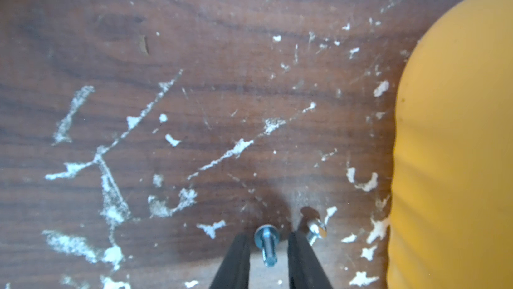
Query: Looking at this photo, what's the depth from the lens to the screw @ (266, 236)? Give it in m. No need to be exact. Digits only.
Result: 0.10
